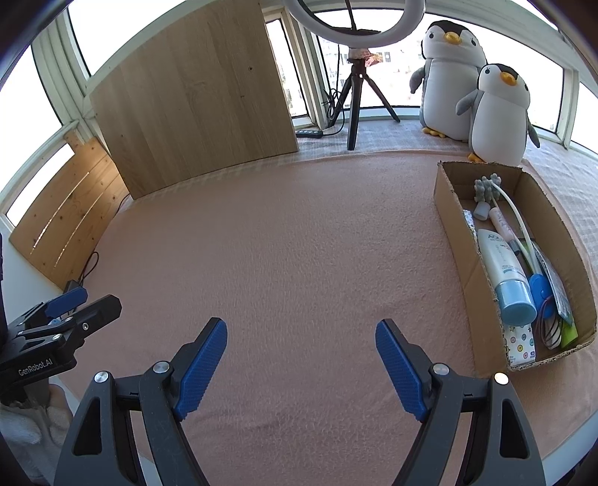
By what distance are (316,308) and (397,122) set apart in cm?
50.3

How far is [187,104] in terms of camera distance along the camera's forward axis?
0.385 meters

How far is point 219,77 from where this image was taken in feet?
1.124

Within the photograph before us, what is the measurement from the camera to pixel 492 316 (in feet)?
0.445

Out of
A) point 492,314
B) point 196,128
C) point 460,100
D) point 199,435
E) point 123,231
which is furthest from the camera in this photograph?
point 123,231

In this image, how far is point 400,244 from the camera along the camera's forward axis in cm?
26.4

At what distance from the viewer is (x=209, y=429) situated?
0.184m

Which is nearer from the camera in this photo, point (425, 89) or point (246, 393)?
point (246, 393)

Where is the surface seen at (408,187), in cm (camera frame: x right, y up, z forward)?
(16.8, 11.1, 31.7)

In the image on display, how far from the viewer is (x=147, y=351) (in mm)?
258

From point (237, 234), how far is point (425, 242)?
0.268m

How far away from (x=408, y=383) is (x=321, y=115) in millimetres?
561

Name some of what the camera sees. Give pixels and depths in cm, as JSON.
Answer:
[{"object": "box", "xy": [454, 239], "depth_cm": 22.4}, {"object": "bare pink mat", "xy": [284, 239], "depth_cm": 31.3}]

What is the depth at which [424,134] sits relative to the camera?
1.344ft

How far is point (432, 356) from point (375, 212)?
0.201 m

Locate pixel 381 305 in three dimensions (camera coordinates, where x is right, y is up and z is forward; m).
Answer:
(0.084, -0.048, 0.227)

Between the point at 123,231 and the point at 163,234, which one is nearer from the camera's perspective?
the point at 163,234

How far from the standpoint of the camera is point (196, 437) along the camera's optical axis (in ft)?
0.586
